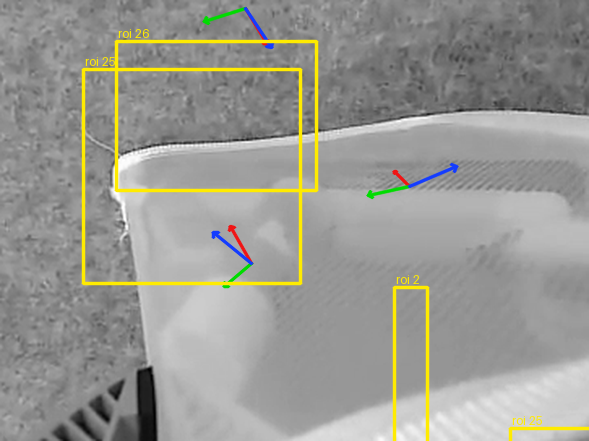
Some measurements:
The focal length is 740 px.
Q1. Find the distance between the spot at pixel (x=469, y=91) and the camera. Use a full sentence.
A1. The spot at pixel (x=469, y=91) lies at roughly 0.278 meters from the camera.

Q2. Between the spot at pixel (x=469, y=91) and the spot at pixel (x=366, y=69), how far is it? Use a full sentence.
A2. From the spot at pixel (x=366, y=69) to the spot at pixel (x=469, y=91) it is 0.038 meters.

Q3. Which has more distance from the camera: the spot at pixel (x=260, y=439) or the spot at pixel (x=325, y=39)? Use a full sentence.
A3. Depth comparison of the spot at pixel (x=325, y=39) and the spot at pixel (x=260, y=439): the farther is the spot at pixel (x=325, y=39).

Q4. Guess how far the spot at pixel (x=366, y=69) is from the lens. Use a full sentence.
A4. The camera is separated from the spot at pixel (x=366, y=69) by 0.274 meters.

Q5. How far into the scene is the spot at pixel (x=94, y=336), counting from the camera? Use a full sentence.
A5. The z-distance from the camera to the spot at pixel (x=94, y=336) is 0.258 meters.

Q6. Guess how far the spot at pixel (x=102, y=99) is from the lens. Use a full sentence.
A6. The z-distance from the camera to the spot at pixel (x=102, y=99) is 0.261 meters.

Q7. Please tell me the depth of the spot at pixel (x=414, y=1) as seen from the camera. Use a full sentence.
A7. In this image, the depth of the spot at pixel (x=414, y=1) is roughly 0.277 meters.

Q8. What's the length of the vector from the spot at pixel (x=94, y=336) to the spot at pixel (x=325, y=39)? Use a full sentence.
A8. Measured point to point, the spot at pixel (x=94, y=336) and the spot at pixel (x=325, y=39) are 0.135 meters apart.

